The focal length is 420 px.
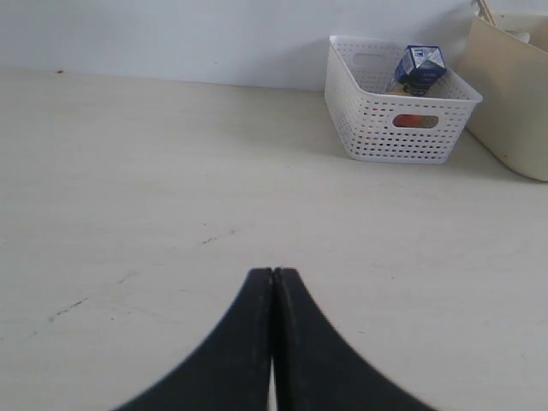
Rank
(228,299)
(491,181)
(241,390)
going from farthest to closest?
(491,181) > (228,299) > (241,390)

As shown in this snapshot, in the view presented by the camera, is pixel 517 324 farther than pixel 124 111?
No

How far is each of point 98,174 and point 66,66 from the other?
285 mm

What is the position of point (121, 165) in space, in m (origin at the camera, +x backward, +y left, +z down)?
(-0.457, 0.163, -0.023)

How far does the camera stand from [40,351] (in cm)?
27.8

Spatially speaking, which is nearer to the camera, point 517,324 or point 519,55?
point 517,324

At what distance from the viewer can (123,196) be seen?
41.4 centimetres

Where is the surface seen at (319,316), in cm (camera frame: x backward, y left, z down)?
(-8.9, -1.0, 2.7)

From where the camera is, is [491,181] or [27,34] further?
[27,34]

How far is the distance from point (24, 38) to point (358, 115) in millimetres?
486

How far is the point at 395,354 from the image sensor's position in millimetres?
302

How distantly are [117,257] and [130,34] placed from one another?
0.39 meters

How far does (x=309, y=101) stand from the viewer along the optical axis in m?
0.64

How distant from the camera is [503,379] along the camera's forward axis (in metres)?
0.29

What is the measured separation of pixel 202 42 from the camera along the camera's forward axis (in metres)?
0.62

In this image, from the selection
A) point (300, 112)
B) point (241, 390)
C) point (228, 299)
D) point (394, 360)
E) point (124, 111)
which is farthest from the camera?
point (300, 112)

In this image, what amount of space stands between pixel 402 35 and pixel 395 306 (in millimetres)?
447

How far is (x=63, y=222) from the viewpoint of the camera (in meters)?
0.38

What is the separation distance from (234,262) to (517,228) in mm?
296

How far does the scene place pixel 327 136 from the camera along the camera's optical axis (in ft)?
1.83

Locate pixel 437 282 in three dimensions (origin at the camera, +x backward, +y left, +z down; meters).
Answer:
(-0.362, -0.141, 0.082)

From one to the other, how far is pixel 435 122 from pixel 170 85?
1.252 ft

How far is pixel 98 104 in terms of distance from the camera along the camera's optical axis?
22.27 inches
